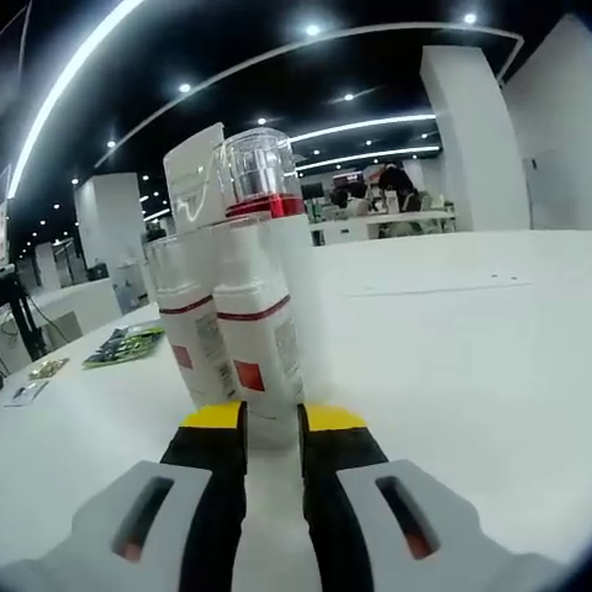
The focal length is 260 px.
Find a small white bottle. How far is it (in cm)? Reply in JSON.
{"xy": [249, 295], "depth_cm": 10.2}
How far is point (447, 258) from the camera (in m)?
0.461
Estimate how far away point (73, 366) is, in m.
0.284
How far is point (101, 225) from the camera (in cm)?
380.2
